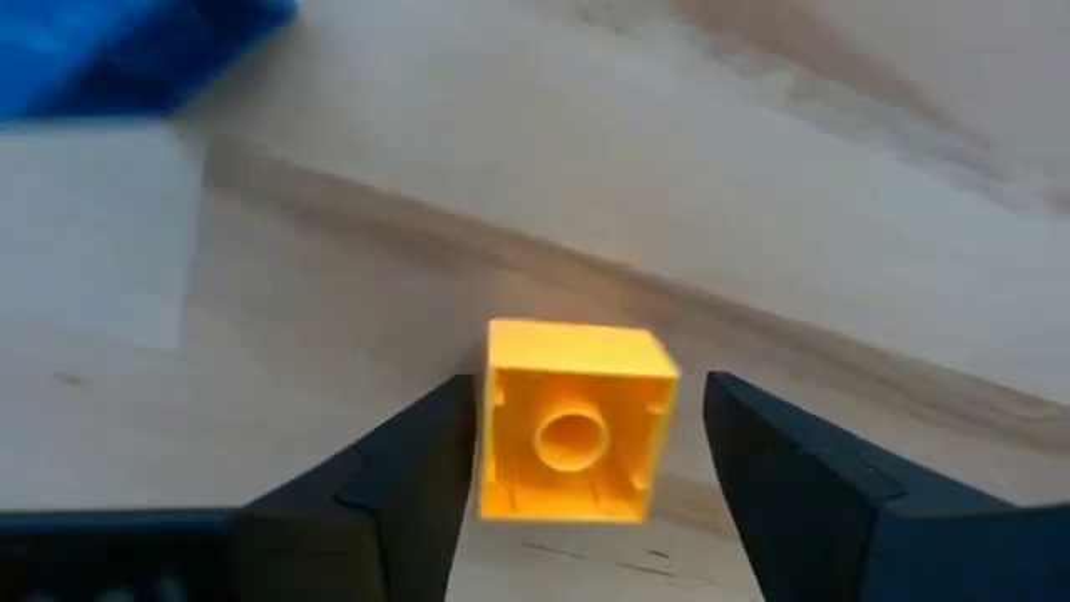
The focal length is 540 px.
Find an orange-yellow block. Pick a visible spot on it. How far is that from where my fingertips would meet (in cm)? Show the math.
Where the fingertips would meet: at (595, 395), depth ≈ 10.9 cm
Orange-yellow block: at (580, 378), depth ≈ 9.1 cm
Forward = object depth - fingertip depth = 9.1 - 10.9 = -1.8 cm
Right of the fingertips ≈ -0.4 cm
Down from the fingertips ≈ -0.6 cm
Straight-line distance = √(forward² + right² + down²) = √((-1.8)² + (-0.4)² + (-0.6)²) = 1.9 cm
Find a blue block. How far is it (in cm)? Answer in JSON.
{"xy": [102, 57], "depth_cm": 6.1}
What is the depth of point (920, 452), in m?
0.13
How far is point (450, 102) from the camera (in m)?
0.09
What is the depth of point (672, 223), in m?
0.11
